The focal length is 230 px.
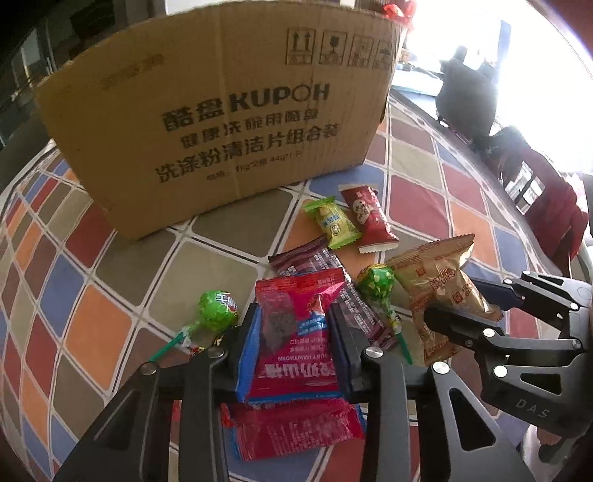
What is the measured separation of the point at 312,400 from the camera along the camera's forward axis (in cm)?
10.5

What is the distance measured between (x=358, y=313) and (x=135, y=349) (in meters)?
0.158

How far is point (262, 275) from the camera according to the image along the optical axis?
0.513ft

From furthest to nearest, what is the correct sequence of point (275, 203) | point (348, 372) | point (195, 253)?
point (275, 203) > point (195, 253) > point (348, 372)

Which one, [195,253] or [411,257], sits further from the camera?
[195,253]

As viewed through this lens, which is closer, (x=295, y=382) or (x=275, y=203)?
(x=295, y=382)

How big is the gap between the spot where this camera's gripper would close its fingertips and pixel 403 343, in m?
0.081

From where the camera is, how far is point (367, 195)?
17.4 cm

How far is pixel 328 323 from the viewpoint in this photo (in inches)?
4.32

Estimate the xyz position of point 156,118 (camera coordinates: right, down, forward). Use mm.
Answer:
(-72, -70, 88)

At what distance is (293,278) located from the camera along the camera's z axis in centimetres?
13.4

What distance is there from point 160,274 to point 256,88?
0.469 feet

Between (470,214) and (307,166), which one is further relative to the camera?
(470,214)

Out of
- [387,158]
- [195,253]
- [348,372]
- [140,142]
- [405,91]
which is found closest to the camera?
[348,372]

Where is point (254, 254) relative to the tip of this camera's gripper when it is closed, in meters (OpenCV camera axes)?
(-0.029, -0.033, 0.033)

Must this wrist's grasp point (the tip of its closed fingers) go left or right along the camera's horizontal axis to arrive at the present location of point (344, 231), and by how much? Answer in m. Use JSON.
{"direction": "right", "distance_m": 0.038}

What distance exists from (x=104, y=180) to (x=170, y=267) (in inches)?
3.23

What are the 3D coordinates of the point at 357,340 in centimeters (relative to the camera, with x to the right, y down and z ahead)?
(2.7, 3.7, 8.8)

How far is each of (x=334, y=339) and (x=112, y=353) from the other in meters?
0.160

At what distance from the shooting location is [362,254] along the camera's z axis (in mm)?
169

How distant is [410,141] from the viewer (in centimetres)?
25.8

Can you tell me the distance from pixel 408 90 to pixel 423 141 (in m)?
2.737

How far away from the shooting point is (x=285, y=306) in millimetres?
121

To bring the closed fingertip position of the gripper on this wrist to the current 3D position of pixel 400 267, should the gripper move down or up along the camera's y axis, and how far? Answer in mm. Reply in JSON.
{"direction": "up", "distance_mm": 24}

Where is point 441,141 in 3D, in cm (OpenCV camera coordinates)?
(23.7, -17.8, 27.6)

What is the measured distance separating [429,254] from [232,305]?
128 millimetres

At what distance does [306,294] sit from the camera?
124mm
